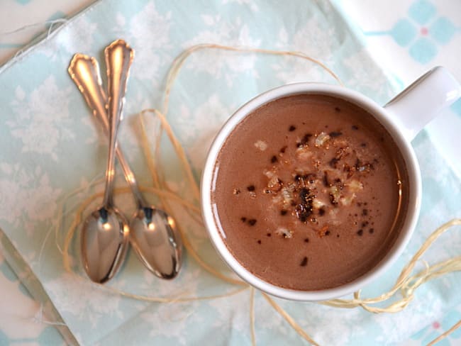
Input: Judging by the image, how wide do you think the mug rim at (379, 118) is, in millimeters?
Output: 92 mm
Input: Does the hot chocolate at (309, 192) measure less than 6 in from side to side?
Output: yep
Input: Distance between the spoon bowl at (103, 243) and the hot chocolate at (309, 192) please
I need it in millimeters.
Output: 105 mm
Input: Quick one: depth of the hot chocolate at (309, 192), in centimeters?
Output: 31.7 cm
